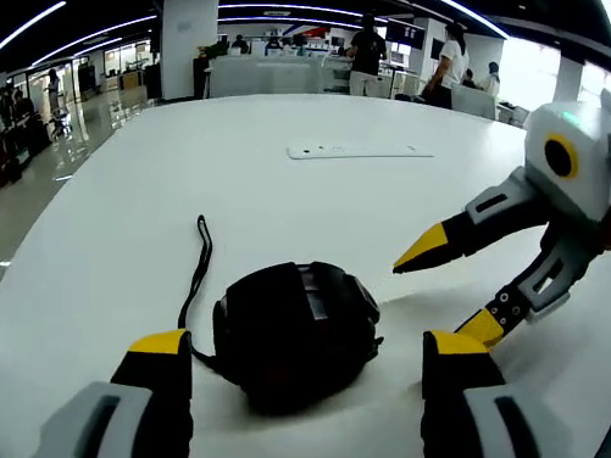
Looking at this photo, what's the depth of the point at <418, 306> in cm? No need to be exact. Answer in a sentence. Looking through the camera, the point at <418, 306> is about 20 cm away.
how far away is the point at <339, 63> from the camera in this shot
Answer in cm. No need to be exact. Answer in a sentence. The point at <339, 63> has a depth from the camera of 282 cm.
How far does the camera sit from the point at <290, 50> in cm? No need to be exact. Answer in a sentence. The camera sees the point at <290, 50> at a depth of 456 cm.
